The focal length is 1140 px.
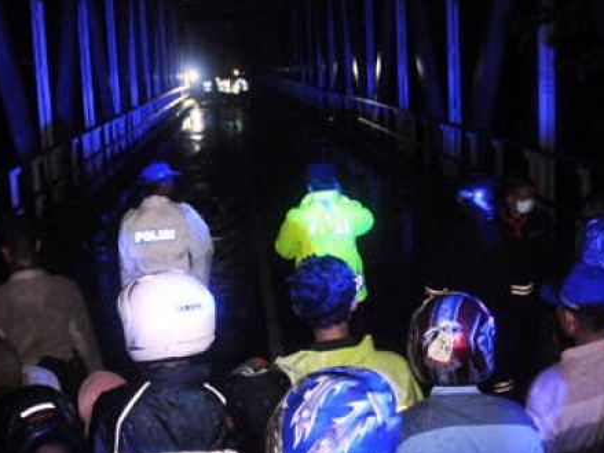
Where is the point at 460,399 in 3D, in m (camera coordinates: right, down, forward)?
(0.45, 0.49, 3.22)

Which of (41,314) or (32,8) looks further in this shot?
(32,8)

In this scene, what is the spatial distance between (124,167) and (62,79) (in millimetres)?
5626

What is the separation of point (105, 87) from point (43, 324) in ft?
79.3

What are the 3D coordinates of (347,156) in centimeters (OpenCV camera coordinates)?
(100, -155, 2519)

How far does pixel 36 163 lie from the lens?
627 inches

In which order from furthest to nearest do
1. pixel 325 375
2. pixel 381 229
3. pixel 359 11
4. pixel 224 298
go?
1. pixel 359 11
2. pixel 381 229
3. pixel 224 298
4. pixel 325 375

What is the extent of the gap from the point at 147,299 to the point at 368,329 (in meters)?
5.46

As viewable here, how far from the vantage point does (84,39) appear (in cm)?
2652

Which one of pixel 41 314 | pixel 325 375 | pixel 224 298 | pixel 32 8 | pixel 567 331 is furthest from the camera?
pixel 32 8

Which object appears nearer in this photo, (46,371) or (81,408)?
(81,408)

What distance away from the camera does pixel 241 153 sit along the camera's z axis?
1090 inches

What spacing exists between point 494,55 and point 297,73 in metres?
62.0

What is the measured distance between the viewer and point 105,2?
33495 mm

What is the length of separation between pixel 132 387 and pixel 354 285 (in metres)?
0.81

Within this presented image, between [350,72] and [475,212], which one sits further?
[350,72]

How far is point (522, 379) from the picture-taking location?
6915 mm

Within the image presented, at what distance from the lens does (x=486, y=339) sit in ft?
10.6

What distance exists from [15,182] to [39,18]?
4.98 meters

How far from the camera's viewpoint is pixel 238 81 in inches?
2796

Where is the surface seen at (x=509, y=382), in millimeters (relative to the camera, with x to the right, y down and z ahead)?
(870, 651, 4788)

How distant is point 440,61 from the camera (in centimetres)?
4702

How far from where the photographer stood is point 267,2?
66925 millimetres
